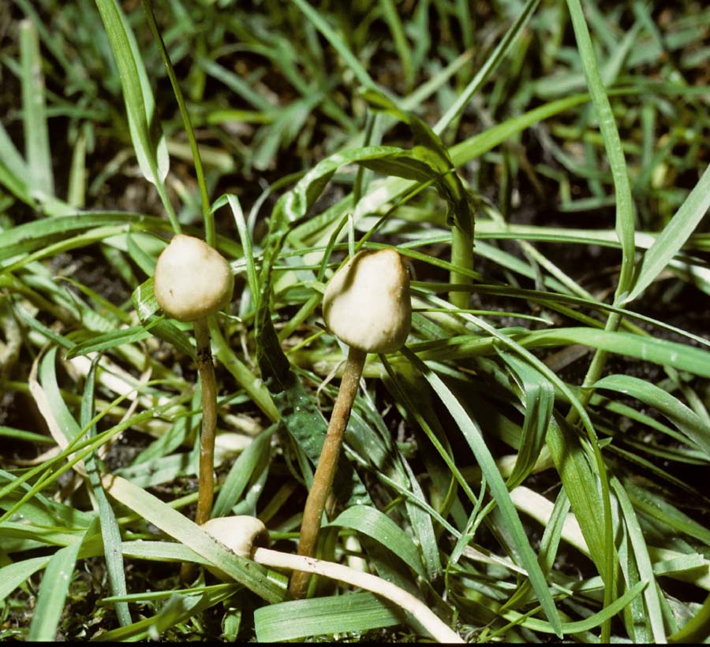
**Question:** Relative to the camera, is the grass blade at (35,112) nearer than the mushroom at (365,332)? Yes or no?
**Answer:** no

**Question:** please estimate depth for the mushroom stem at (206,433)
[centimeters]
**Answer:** About 21.6 centimetres from the camera.

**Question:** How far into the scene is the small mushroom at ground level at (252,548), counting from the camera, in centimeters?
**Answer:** I'd estimate 21.6 centimetres.

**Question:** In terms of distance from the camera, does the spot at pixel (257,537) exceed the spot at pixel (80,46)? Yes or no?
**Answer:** no

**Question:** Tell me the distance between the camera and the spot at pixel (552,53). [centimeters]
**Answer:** It's roughly 36.0 centimetres from the lens.

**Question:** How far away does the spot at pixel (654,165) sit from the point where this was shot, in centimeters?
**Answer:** The camera is 32.0 centimetres from the spot at pixel (654,165).

